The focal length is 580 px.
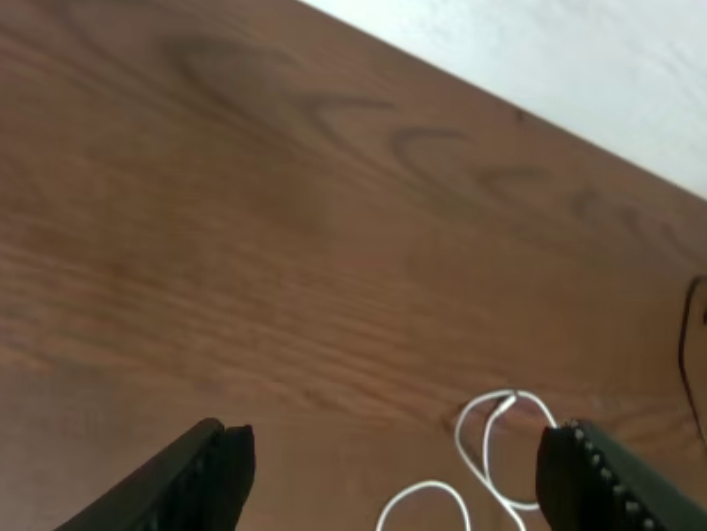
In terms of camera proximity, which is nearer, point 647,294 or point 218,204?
point 218,204

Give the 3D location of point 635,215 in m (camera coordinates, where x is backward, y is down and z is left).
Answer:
(-0.683, -0.062, -0.349)

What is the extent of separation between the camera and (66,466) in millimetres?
361

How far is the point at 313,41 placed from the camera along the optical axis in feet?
1.700

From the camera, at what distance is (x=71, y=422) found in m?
0.367

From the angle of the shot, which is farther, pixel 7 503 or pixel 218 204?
pixel 218 204

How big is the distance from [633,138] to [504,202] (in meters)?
0.211

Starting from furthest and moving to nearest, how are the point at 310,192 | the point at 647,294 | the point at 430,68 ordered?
1. the point at 647,294
2. the point at 430,68
3. the point at 310,192

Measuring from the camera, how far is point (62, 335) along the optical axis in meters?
0.376

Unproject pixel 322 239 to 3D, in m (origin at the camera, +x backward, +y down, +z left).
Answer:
(-0.476, -0.021, 0.024)

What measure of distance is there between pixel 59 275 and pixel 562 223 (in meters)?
0.484

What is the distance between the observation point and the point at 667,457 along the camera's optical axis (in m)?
0.608

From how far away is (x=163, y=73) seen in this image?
44.5cm

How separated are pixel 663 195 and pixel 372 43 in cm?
44.3

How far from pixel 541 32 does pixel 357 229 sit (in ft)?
0.836

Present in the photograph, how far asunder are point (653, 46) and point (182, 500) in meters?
0.585

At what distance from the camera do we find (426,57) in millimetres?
571

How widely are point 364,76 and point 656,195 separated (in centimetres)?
43.1

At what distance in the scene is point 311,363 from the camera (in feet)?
1.464

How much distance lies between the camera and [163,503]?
0.233 ft

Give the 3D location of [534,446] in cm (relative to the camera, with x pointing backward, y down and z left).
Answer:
(-52.7, 16.9, -16.9)

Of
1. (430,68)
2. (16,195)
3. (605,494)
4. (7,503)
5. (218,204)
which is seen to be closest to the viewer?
(605,494)

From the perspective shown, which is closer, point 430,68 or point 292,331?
point 292,331
